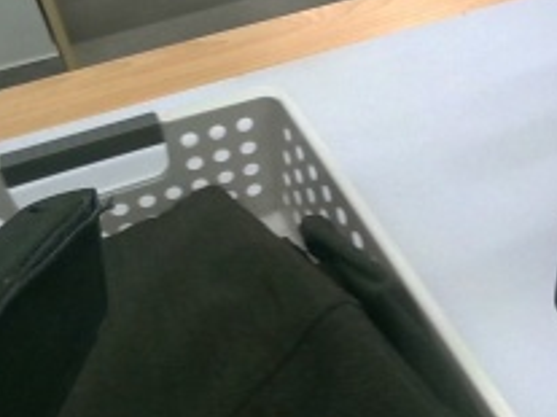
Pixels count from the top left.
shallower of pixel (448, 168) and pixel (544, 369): Pixel (544, 369).
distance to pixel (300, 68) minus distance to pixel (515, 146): 0.07 m.
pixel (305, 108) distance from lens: 0.42 m.
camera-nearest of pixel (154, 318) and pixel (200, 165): Pixel (154, 318).
